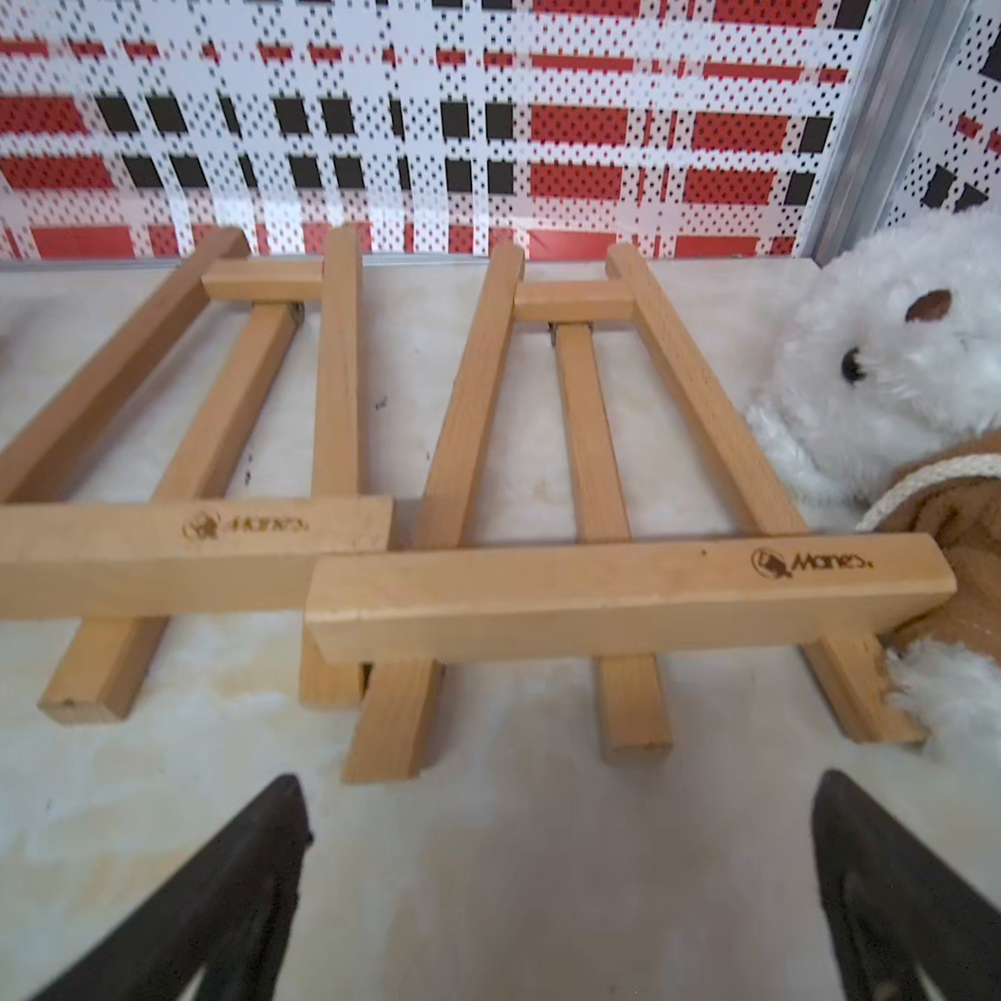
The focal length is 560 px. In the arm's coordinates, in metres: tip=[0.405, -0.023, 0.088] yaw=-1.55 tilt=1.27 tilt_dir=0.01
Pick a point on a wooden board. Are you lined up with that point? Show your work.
Wooden board: at (19, 560)
Spot straight below the gripper: (536, 925)
Error right in the image ~ -0.155 m
Error up in the image ~ 0.068 m
Image right, in the arm's axes = (cos(yaw), sin(yaw)) = (cos(-1.55), sin(-1.55)) = (0.021, -1.000)
Image up, in the arm's axes = (-sin(yaw), cos(yaw)) = (1.000, 0.021)
Move = error right * image right + error up * image up = -0.155 * (0.021, -1.000) + 0.068 * (1.000, 0.021) = (0.065, 0.156) m
New position = tip + move = (0.405, -0.023) + (0.065, 0.156) = (0.470, 0.133) m
Distance to move = sqrt(0.065**2 + 0.156**2) = 0.169 m
Lined up (within 0.02 m)? 0.169 >= 0.02, so no
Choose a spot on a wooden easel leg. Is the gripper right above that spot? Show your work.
Wooden easel leg: at (636, 731)
Spot straight below the gripper: (536, 925)
Error right in the image ~ 0.029 m
Error up in the image ~ 0.043 m
Image right, in the arm's axes = (cos(yaw), sin(yaw)) = (cos(-1.55), sin(-1.55)) = (0.021, -1.000)
Image up, in the arm's axes = (-sin(yaw), cos(yaw)) = (1.000, 0.021)
Move = error right * image right + error up * image up = 0.029 * (0.021, -1.000) + 0.043 * (1.000, 0.021) = (0.044, -0.028) m
New position = tip + move = (0.405, -0.023) + (0.044, -0.028) = (0.449, -0.051) m
Distance to move = sqrt(0.044**2 + (-0.028)**2) = 0.052 m
Lined up (within 0.02 m)? 0.052 >= 0.02, so no
